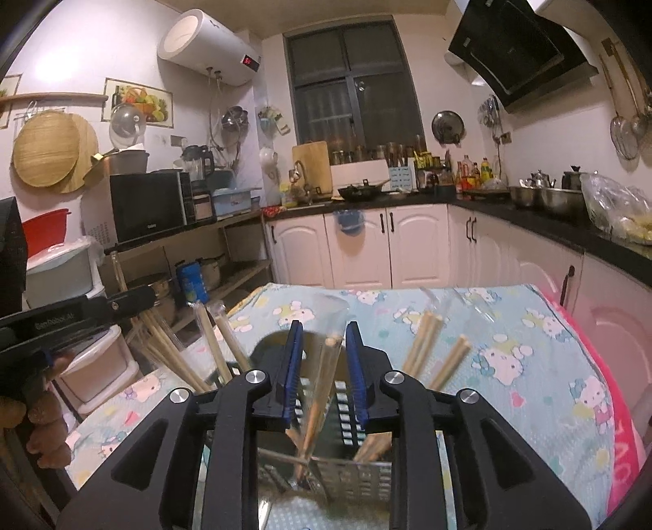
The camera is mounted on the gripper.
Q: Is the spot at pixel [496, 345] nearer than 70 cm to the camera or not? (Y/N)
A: Y
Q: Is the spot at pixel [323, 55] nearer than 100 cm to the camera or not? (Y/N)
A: N
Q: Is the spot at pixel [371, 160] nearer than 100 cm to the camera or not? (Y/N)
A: N
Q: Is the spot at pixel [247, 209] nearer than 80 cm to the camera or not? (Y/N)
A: N
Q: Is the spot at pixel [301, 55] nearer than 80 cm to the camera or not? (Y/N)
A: N
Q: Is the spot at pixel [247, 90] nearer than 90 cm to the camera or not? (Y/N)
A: N
